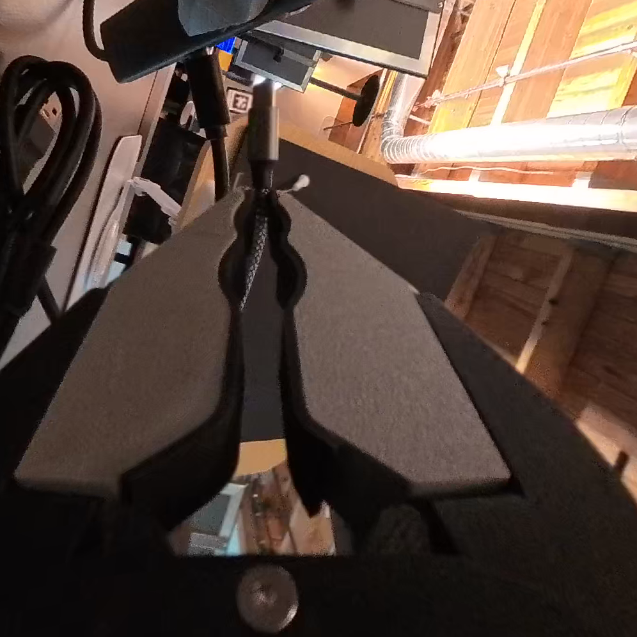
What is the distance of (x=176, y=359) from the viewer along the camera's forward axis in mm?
81

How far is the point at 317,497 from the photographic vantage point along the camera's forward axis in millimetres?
82

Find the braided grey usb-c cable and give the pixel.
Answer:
(258, 230)

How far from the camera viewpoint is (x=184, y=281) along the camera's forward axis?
0.313 ft

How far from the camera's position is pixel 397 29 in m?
0.809

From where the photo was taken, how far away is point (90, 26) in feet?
0.595

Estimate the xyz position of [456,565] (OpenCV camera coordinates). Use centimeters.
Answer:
(1.3, 2.4, 5.9)

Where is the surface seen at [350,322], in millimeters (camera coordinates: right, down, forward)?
(5, -1, 91)

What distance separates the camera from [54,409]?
0.072m

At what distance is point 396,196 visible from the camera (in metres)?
0.513

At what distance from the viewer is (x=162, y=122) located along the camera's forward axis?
68.13 inches
